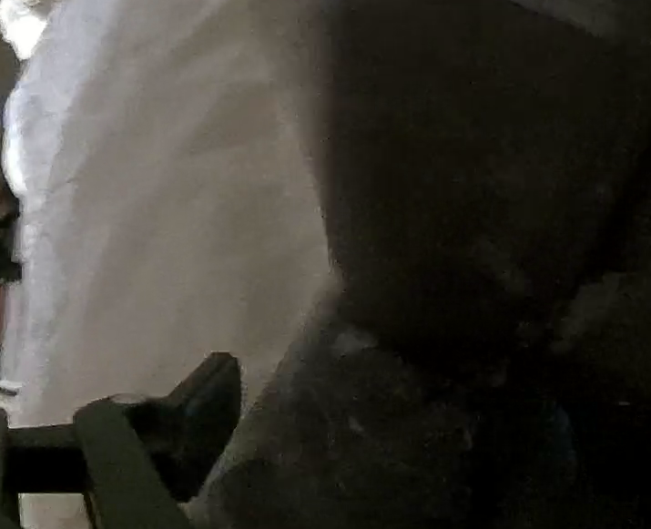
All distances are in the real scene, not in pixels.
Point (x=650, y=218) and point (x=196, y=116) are 0.25 m apart.
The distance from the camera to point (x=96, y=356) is 0.29 m.
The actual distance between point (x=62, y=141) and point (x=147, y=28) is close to 0.08 m.
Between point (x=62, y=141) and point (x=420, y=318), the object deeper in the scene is point (x=62, y=141).
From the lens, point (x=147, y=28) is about 0.35 m away.
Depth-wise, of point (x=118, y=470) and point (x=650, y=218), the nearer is point (x=118, y=470).
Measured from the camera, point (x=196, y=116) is 0.32 m away.
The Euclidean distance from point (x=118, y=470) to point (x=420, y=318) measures 0.07 m.
